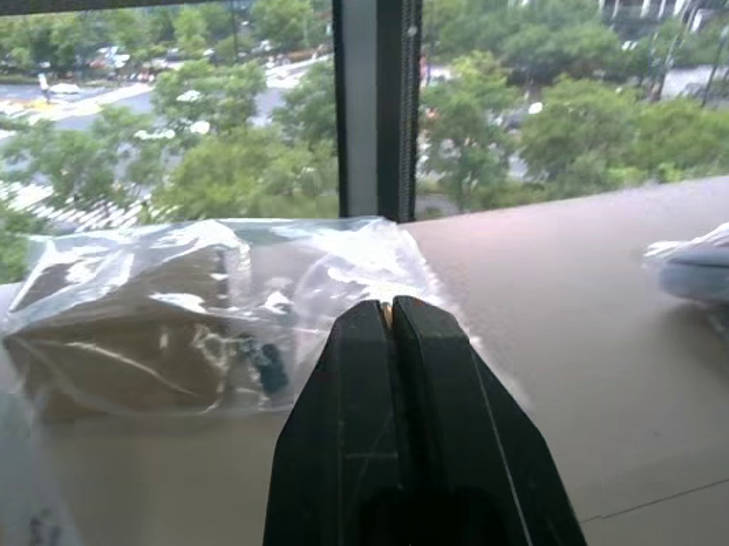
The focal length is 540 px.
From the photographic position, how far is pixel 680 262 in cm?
44.9

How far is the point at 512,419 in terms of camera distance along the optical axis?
0.067m

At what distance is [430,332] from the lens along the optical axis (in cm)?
7.9

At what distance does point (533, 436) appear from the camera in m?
0.065

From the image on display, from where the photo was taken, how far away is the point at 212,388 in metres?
0.317

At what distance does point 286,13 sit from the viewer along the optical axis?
823mm

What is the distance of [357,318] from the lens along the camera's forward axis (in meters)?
0.088

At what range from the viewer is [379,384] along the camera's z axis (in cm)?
7.0

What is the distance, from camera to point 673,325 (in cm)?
43.1

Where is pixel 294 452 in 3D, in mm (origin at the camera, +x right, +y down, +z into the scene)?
(-8, 21, 63)
